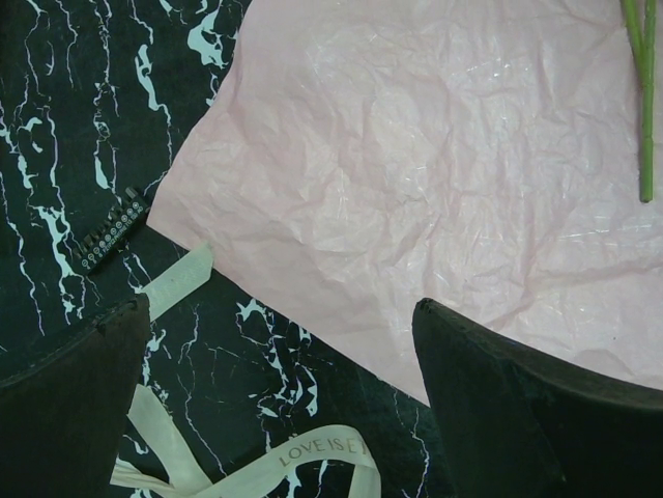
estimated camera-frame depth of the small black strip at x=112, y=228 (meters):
0.33
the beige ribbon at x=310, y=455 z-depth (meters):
0.32
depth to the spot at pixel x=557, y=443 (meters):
0.07
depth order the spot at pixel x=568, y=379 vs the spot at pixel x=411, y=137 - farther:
spot at pixel x=411, y=137
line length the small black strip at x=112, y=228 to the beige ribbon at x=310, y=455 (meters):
0.22
